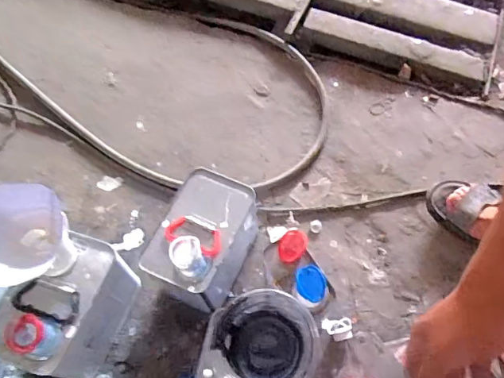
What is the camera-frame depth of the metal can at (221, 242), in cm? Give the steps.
Edges: (235, 180), (175, 298)
True size across the line of sight ≈ 20.4 cm
Apparent size = sqrt((235 - 175)^2 + (298 - 180)^2) = 132 px
Focal length ≈ 450 px
Depth = focal length * true size / apparent size = 450 * 20.4 / 132 = 69.5 cm
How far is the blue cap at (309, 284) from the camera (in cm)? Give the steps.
Edges: (311, 264), (311, 304)
True size across the line of sight ≈ 4.7 cm
Apparent size = 304 - 264 = 40 px
Depth = focal length * true size / apparent size = 450 * 4.7 / 40 = 52.9 cm
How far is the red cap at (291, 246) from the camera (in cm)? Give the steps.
Edges: (292, 229), (292, 264)
True size across the line of sight ≈ 4.6 cm
Apparent size = 264 - 229 = 35 px
Depth = focal length * true size / apparent size = 450 * 4.6 / 35 = 59.1 cm
